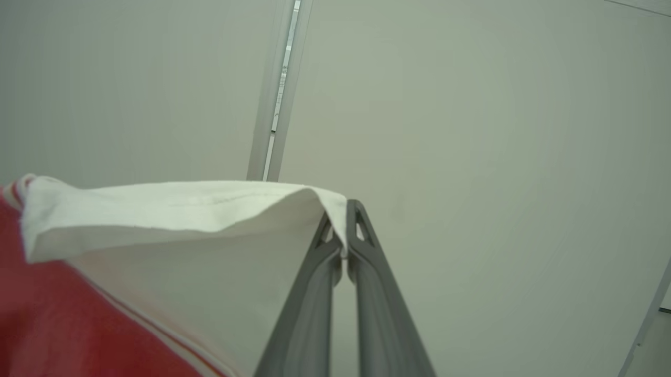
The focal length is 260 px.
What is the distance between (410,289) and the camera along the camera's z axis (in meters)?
0.661

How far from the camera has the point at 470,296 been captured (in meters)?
0.652

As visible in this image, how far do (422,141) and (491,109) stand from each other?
17.7cm

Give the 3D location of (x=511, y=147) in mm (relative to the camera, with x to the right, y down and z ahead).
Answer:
(422, -95, 615)

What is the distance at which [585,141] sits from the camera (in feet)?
1.968

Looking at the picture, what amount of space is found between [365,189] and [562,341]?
0.648m

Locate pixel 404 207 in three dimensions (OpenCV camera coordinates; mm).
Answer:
(173, 51, 645)

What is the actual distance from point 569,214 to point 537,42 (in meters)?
0.421

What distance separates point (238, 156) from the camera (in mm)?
657

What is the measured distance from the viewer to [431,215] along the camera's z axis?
64.2cm

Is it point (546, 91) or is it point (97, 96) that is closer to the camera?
point (546, 91)

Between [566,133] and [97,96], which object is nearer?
[566,133]

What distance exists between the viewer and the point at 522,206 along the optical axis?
0.624 m

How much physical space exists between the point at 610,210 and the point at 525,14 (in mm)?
521

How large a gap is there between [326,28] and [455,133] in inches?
15.90

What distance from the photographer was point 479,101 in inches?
24.06

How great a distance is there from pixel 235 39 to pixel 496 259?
2.788ft

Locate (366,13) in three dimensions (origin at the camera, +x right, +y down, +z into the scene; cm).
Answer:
(7.3, -41.7, 61.3)

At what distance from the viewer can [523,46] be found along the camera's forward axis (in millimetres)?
593

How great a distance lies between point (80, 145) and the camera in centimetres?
68.1
